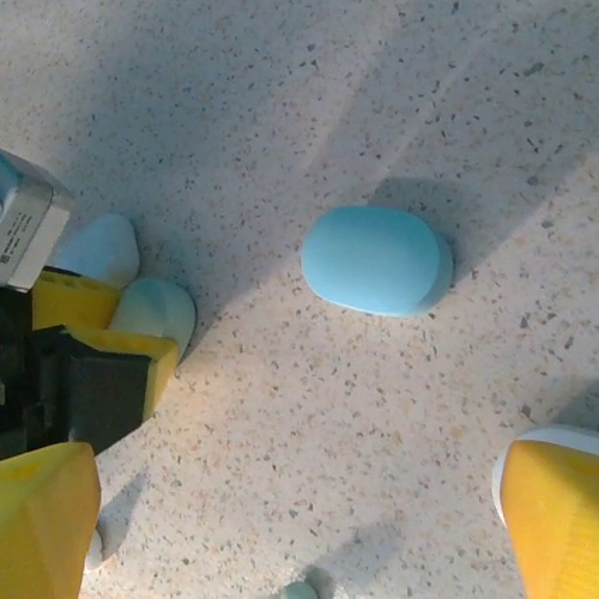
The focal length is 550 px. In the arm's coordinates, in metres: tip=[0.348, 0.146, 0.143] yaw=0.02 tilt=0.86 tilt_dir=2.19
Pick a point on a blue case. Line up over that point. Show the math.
Blue case: at (377, 260)
Going straight down, the gripper lands at: (494, 425)
Error right in the image ≈ -0.031 m
Error up in the image ≈ 0.061 m
Image right, in the arm's axes = (cos(yaw), sin(yaw)) = (cos(0.02), sin(0.02)) = (1.000, 0.020)
Image up, in the arm's axes = (-sin(yaw), cos(yaw)) = (-0.020, 1.000)
Move = error right × image right + error up × image up = -0.031 × (1.000, 0.020) + 0.061 × (-0.020, 1.000) = (-0.032, 0.060) m
New position = tip + move = (0.348, 0.146) + (-0.032, 0.060) = (0.316, 0.206) m
Length of the move = √((-0.032)² + 0.060²) = 0.068 m
Already lined up (within 0.02 m)? 0.068 ≥ 0.02, so no
